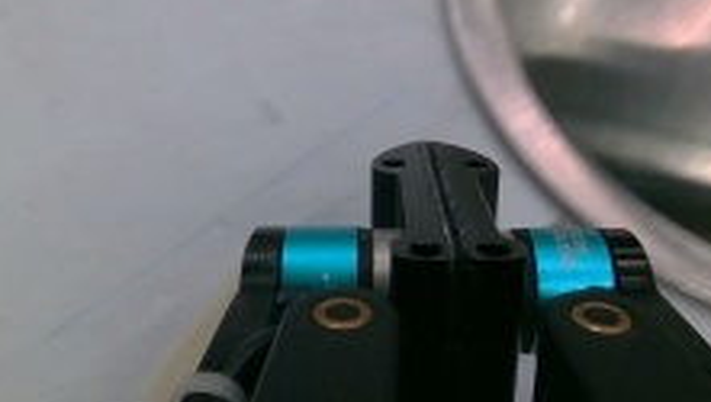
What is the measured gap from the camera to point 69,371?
0.111 m

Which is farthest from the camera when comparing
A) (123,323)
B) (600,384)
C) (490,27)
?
(490,27)

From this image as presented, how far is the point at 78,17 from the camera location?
14.0cm

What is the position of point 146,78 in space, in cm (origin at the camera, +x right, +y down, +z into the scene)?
(-4.0, -2.4, 13.4)

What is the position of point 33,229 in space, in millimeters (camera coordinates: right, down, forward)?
(-55, 5, 121)

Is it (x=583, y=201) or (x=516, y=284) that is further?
(x=583, y=201)

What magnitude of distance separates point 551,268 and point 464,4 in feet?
0.252

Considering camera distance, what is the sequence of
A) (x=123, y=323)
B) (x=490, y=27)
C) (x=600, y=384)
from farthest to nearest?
(x=490, y=27) > (x=123, y=323) > (x=600, y=384)

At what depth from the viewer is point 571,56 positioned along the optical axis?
133mm

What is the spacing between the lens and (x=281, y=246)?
8.2 centimetres

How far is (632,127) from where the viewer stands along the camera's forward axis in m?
0.126

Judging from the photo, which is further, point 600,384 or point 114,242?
point 114,242

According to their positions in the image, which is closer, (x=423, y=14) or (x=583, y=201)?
(x=583, y=201)

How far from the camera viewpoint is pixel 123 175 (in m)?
0.126

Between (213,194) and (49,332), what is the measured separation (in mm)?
35

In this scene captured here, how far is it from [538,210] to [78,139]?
8.5 centimetres

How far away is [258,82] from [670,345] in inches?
3.66

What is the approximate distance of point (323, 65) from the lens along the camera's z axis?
0.448 ft

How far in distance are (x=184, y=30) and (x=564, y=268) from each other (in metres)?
0.094

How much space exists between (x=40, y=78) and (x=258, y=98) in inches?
1.67

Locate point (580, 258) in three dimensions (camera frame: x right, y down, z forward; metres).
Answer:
(0.026, 0.006, 0.079)

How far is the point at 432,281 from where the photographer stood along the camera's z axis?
7.4 cm

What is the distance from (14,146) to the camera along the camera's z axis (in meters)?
0.128
